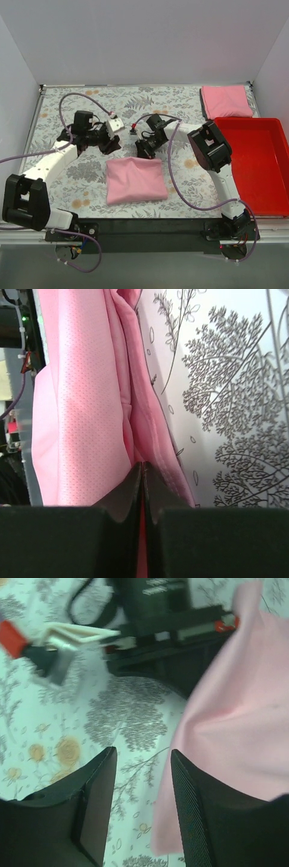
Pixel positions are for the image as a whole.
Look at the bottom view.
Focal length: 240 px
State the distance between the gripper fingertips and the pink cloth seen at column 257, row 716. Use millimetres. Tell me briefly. That's about 128 millimetres.
